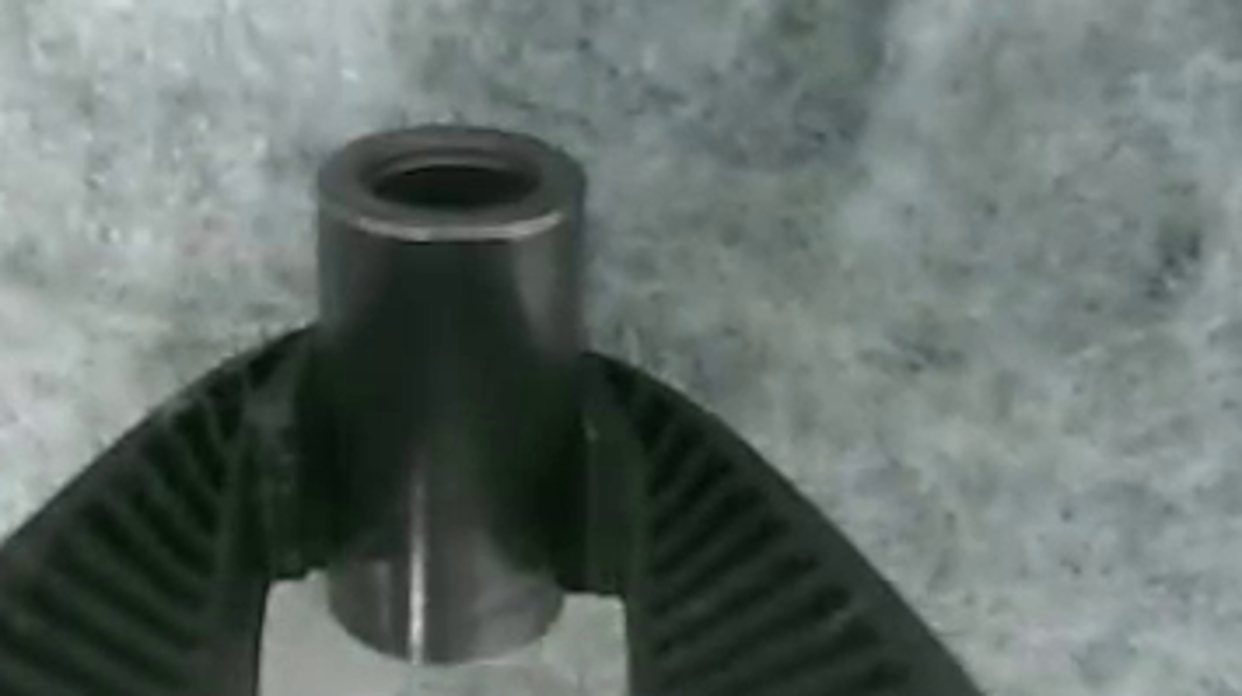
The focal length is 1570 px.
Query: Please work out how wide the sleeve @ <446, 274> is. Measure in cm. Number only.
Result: 1.9
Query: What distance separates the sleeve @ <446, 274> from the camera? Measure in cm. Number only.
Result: 10.7
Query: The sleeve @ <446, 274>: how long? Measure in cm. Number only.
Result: 3.9
